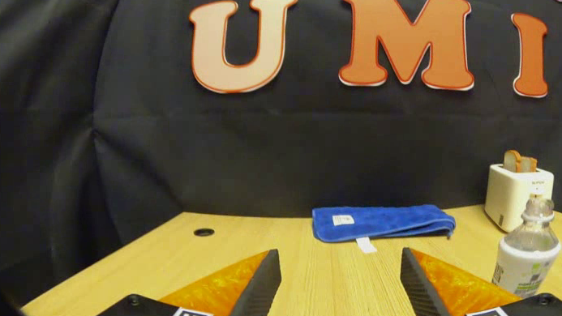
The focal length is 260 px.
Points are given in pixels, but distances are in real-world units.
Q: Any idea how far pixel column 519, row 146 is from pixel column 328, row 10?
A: 73.7cm
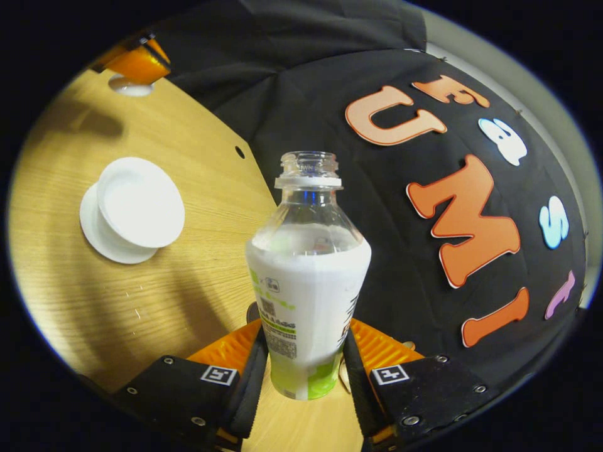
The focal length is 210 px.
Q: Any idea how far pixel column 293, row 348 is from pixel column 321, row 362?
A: 2.6cm
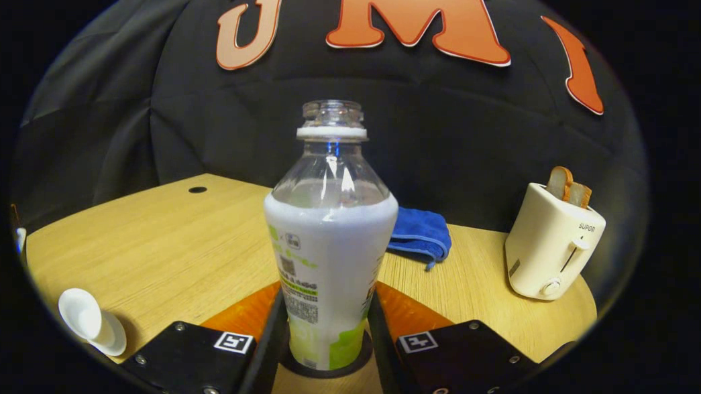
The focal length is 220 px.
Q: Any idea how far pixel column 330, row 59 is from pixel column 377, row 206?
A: 37.8cm
